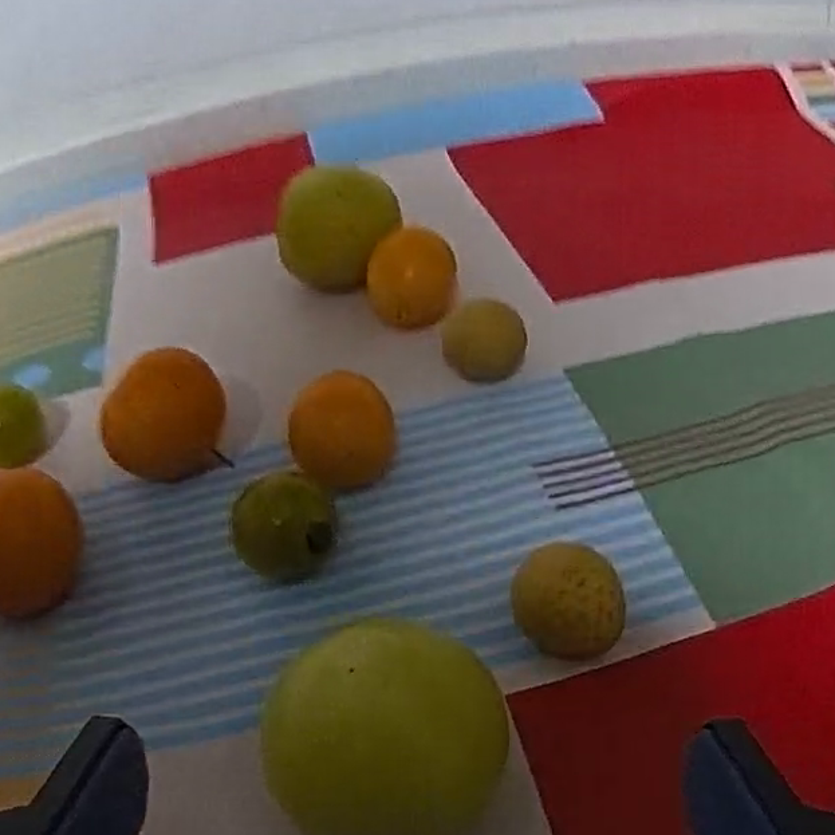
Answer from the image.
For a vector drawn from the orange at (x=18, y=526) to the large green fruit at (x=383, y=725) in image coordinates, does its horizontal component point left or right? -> Right.
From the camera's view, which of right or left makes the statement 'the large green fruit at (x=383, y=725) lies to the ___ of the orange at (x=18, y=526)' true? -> Right.
